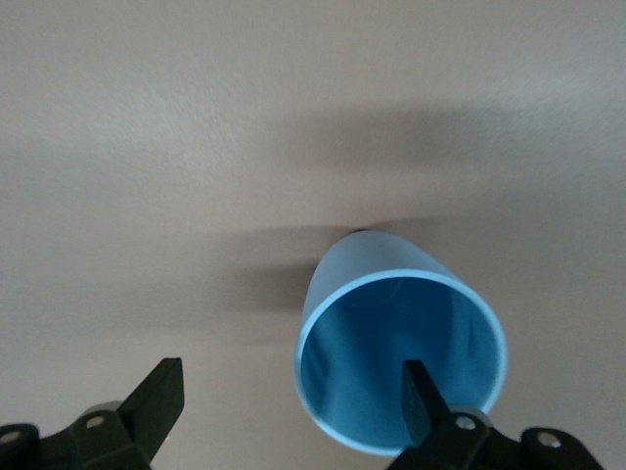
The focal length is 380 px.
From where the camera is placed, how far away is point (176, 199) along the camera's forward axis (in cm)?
21.8

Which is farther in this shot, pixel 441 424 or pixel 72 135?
pixel 72 135

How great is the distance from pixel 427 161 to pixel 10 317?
0.273 m

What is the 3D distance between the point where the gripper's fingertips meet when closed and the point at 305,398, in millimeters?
29

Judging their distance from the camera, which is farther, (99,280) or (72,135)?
(99,280)

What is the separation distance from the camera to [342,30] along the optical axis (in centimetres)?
19.5

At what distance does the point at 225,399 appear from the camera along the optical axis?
25.4 cm

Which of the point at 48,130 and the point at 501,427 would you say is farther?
the point at 501,427

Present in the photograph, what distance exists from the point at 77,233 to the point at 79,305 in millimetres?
47

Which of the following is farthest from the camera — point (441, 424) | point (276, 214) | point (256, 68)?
point (276, 214)

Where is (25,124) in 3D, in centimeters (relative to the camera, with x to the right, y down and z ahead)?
(-15.9, -6.3, 20.6)

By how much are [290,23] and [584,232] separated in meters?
0.206

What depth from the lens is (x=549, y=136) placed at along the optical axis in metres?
0.209

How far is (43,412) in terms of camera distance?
0.840 ft

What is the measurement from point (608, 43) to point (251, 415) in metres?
0.303

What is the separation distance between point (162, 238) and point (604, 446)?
1.084 ft

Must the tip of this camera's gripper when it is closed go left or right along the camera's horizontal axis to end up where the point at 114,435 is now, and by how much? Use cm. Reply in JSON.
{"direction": "left", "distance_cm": 4.4}

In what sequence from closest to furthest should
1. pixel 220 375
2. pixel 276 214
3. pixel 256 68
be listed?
1. pixel 256 68
2. pixel 276 214
3. pixel 220 375

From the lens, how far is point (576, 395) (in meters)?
0.254

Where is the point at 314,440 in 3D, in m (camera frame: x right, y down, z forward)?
(-0.001, 0.140, 0.263)

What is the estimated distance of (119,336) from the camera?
241 millimetres

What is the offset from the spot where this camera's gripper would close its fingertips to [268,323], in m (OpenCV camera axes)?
(-0.020, -0.009, 0.075)

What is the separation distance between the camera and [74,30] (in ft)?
0.637

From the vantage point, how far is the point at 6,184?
0.705 ft

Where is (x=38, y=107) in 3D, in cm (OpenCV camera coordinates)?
(-15.1, -7.2, 20.4)

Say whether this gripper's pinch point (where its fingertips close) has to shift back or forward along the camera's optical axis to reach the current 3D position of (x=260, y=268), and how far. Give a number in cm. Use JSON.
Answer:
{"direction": "forward", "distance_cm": 6.5}
